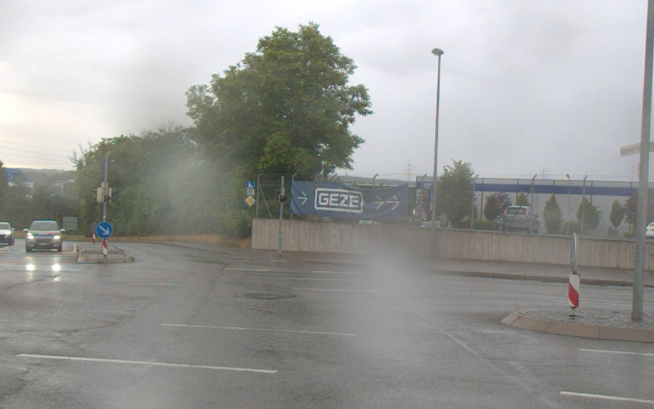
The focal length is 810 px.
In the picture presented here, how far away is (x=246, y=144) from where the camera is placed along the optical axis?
44.6m

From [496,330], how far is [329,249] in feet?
77.0

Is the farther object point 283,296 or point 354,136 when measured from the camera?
point 354,136

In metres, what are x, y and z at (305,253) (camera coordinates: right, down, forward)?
(-0.95, 2.05, 35.53)

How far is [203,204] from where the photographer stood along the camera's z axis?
59.2 meters

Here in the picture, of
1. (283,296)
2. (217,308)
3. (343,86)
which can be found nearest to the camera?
(217,308)

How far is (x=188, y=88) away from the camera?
5204 centimetres

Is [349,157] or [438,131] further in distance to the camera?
[349,157]

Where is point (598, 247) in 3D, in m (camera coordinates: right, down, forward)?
(9.40, 1.42, 28.24)

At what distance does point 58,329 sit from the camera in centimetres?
1126

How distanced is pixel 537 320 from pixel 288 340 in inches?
184

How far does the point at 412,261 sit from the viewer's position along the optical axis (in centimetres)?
2920

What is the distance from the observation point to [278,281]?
2066cm

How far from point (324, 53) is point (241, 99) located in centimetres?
660

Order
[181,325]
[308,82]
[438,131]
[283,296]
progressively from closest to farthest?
[181,325], [283,296], [438,131], [308,82]

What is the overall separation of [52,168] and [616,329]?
72.3ft

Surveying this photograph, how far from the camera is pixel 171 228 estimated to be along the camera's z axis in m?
69.4

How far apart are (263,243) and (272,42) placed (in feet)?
33.4

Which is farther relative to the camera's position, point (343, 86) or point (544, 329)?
point (343, 86)

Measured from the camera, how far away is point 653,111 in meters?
12.8

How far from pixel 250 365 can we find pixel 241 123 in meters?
36.7

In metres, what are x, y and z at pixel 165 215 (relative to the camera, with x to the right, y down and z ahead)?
(-14.50, 0.97, 72.28)

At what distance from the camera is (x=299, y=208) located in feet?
125
